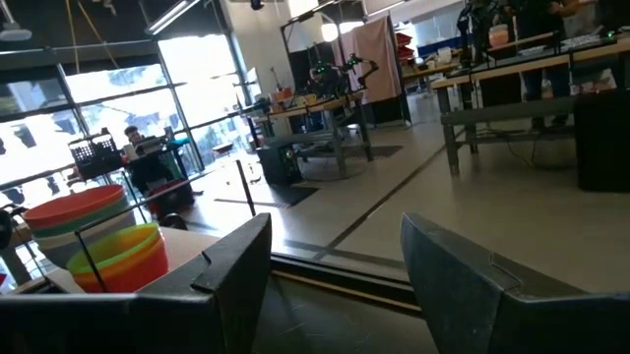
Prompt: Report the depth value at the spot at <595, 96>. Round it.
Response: 179cm

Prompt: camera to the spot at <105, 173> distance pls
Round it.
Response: 374cm

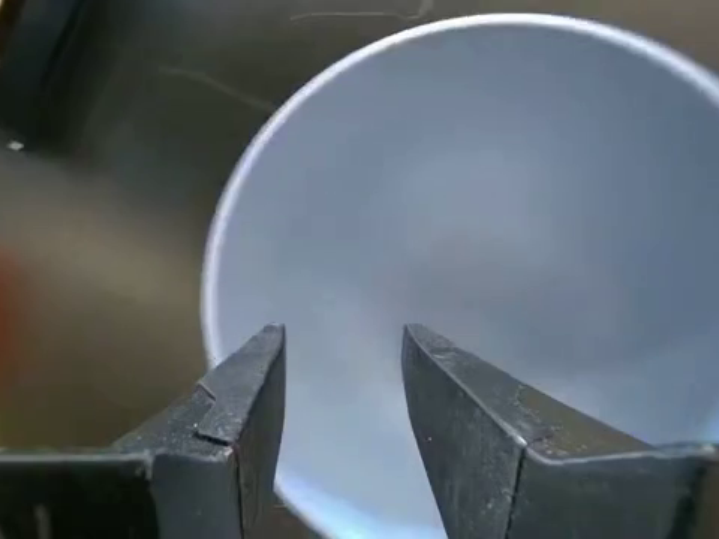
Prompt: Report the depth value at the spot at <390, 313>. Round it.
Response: 19cm

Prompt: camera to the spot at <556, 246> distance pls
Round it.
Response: 18cm

